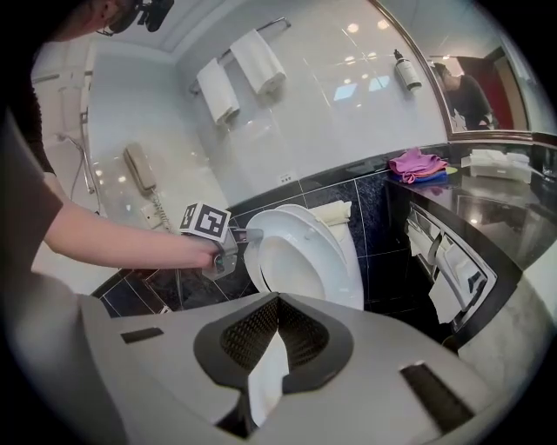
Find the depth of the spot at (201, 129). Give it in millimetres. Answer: About 594 mm.
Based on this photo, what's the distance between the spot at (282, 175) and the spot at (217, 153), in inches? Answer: About 15.8 in.
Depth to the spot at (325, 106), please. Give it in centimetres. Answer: About 38.9 cm.
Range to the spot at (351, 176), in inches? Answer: About 18.9 in.
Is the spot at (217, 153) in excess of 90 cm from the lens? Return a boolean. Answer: False
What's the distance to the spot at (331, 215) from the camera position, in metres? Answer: About 0.494 m.
